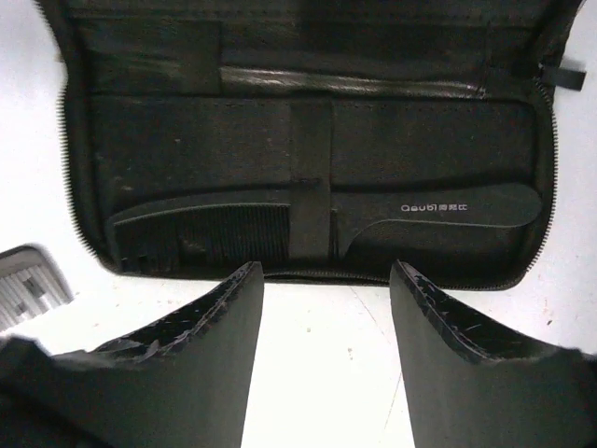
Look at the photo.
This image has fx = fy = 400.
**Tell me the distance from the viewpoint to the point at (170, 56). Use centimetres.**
17.9

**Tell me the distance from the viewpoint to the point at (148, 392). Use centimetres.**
5.5

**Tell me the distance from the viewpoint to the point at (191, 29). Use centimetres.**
17.3

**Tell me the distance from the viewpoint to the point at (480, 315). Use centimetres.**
9.1

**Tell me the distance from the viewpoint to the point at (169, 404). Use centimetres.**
6.2

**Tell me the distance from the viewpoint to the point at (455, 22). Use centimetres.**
15.9

